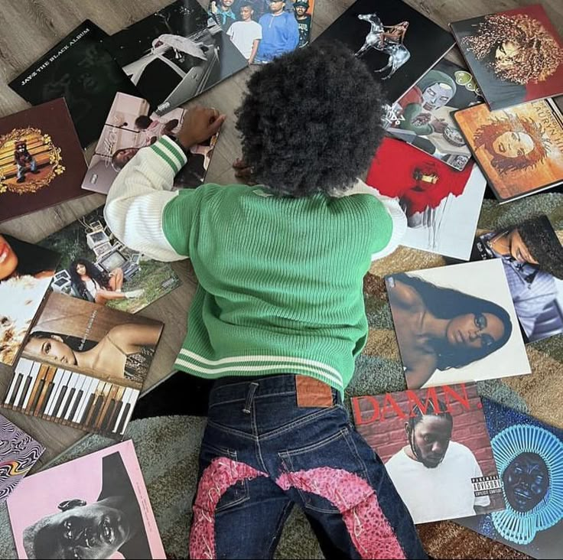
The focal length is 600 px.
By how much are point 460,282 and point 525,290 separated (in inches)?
4.3

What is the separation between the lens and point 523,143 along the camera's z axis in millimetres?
1056

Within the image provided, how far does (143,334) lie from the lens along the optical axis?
968mm

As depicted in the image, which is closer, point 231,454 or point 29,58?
point 231,454

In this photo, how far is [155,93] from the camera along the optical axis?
104cm

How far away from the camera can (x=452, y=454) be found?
0.95 m

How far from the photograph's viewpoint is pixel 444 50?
1081mm

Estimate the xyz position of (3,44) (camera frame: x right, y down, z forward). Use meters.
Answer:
(-0.50, -0.42, 1.07)

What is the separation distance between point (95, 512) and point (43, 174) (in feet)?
1.82

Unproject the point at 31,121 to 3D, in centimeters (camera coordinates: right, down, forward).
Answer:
(-43, -27, 103)

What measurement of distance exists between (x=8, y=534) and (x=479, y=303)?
0.82 m

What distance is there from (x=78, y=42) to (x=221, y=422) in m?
0.72

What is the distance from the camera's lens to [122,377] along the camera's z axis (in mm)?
954

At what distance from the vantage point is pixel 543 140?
3.47 ft

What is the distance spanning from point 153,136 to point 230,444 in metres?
0.53

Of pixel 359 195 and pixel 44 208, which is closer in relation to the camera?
pixel 359 195

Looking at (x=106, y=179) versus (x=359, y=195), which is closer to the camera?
(x=359, y=195)

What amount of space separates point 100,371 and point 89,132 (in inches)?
16.1

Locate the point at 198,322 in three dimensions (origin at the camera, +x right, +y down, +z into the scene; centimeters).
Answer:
(-13, 6, 91)

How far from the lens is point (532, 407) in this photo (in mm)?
970

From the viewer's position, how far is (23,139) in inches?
40.3
